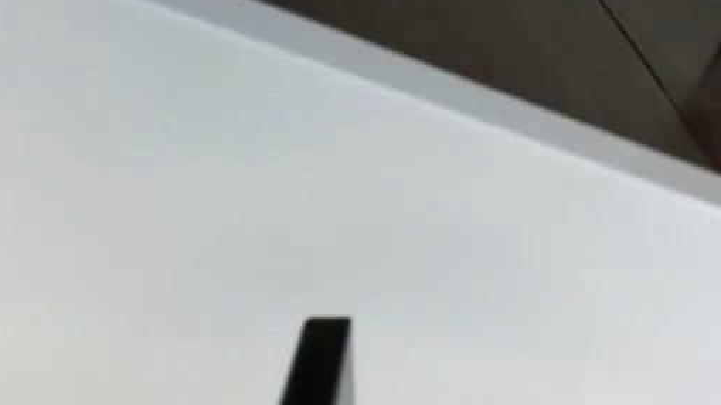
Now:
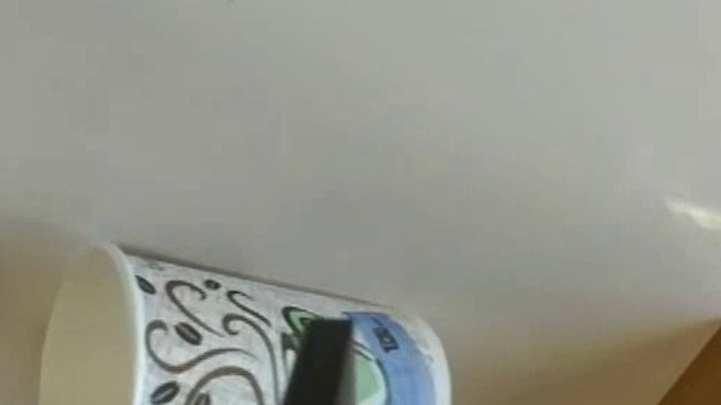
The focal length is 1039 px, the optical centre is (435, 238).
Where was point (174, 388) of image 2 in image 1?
out of view
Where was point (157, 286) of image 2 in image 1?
out of view
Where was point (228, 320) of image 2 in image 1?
out of view
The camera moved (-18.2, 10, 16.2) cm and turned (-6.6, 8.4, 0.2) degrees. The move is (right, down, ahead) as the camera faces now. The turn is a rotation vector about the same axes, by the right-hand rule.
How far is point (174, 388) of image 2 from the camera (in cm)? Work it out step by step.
Same point in image 1: out of view, so can't triangulate
Depth by eye ≈ 28.3 cm
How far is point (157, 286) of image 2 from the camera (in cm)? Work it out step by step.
Same point in image 1: out of view, so can't triangulate
Depth by eye ≈ 29.6 cm
